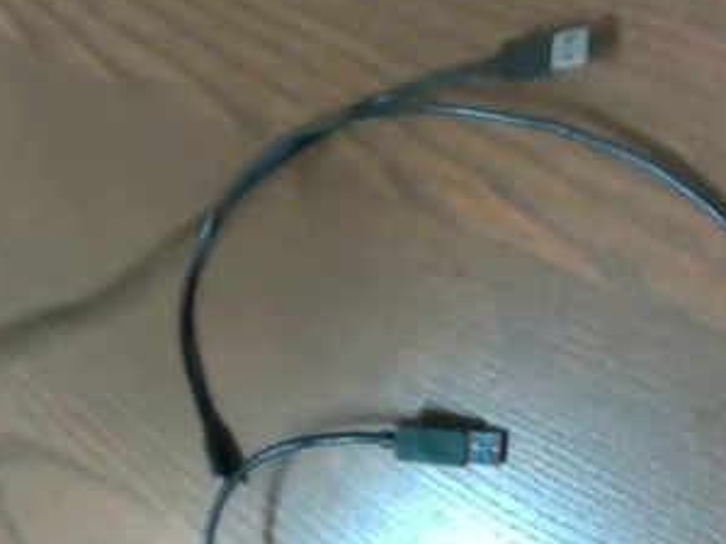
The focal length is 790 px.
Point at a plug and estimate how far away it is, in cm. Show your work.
Position in the image: (549, 52)
Edges: (491, 65), (614, 37)
Apparent span = √((614 - 491)² + (65 - 37)²) = 126 px
Real span ≈ 4.5 cm
Distance from the camera = focal length · real span / apparent span = 790 · 4.5 / 126 = 28.2 cm
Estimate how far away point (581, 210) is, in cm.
28.3
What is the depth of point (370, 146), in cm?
32.4
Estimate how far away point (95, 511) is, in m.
0.40
